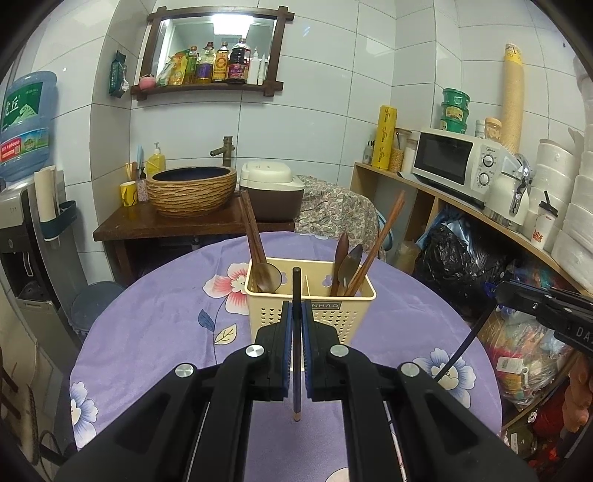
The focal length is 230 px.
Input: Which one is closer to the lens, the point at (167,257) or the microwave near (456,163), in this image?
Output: microwave near (456,163)
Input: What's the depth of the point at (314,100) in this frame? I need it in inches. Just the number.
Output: 40.6
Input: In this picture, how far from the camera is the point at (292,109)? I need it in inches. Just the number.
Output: 40.6
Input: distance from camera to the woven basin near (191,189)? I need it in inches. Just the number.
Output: 27.0
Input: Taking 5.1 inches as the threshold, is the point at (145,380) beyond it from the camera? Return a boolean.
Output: True
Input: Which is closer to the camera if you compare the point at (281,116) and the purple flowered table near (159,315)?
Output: purple flowered table near (159,315)
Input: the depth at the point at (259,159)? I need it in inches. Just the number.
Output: 43.9
